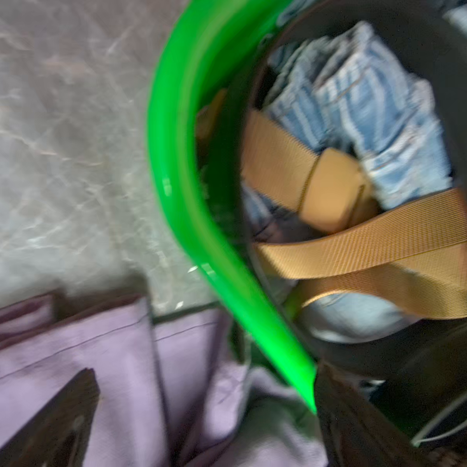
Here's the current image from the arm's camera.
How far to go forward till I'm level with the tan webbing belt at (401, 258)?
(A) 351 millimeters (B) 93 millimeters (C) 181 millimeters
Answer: B
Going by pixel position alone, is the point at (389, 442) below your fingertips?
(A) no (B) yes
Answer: B
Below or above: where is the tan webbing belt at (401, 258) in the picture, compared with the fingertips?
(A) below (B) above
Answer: B
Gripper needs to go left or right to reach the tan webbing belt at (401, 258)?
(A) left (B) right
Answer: B
